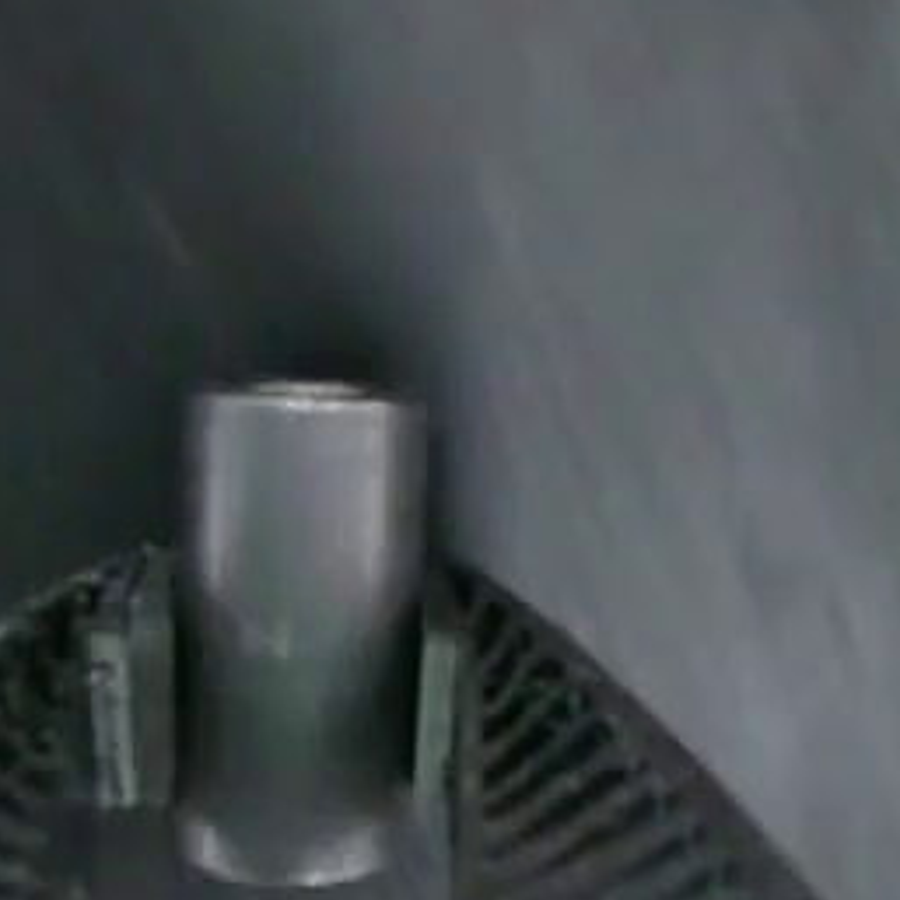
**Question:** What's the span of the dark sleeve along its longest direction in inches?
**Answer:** 1.6in

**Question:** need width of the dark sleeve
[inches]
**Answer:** 0.7in

